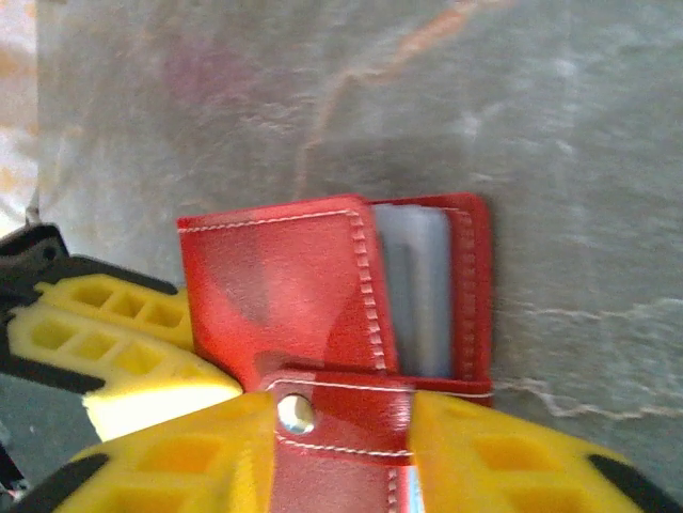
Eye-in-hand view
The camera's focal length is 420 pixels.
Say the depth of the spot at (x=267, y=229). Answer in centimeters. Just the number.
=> 9.7
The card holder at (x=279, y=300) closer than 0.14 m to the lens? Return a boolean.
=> True
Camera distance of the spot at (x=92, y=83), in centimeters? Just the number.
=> 30.5
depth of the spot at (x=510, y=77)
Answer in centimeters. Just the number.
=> 8.6
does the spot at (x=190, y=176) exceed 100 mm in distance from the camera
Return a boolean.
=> True
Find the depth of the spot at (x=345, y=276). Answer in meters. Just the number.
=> 0.091
